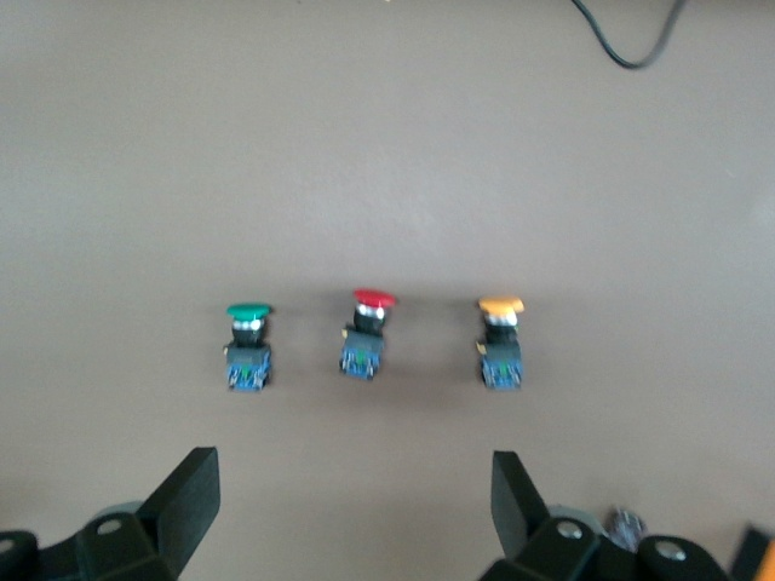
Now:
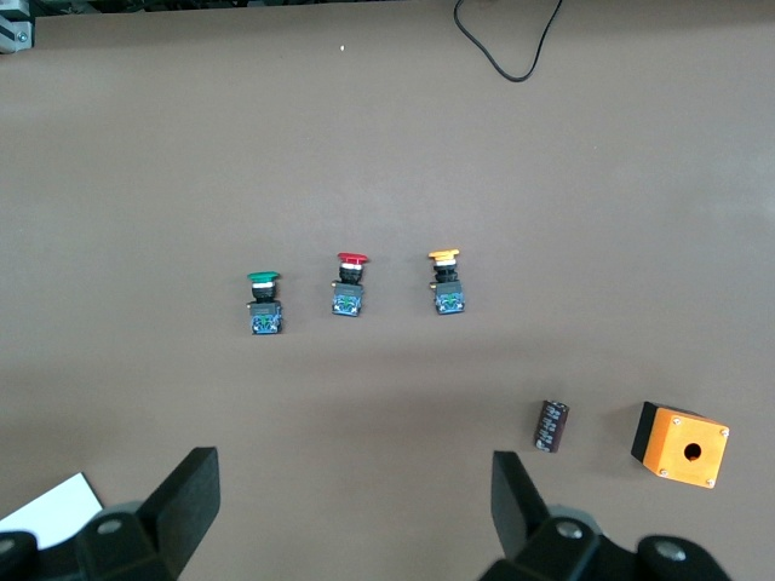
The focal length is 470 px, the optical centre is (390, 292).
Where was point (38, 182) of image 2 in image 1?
out of view
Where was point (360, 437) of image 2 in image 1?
[361, 530]
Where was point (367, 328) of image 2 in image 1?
[385, 395]
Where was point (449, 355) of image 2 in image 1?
[492, 437]
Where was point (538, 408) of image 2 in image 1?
[601, 517]
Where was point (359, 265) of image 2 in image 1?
[381, 310]
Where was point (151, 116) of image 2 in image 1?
[111, 72]
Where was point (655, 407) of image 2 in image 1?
[766, 538]
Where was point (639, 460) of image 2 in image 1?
out of view
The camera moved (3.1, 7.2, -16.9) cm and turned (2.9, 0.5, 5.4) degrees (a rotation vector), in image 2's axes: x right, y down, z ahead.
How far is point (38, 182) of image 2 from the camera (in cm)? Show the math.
Match in image 1: out of view, so can't triangulate
Depth by eye: about 61.5 cm
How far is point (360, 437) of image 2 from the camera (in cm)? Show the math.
Match in image 1: (361, 530)
Lens distortion: small
With the camera's turn undone = (361, 530) rotated by (-2.9, -0.5, -5.4) degrees = (380, 563)
Parallax in y = 563 - 437 = 126 px
Pixels from centre = 563 - 292 = 271 px
Depth = (focal length * move down - pixels from centre * move ahead) / parallax = (470 * 7.2 - 271 * (-16.9)) / 126 = (3384 - (-4579.9)) / 126 = 7963.9 / 126 = 63.2 cm
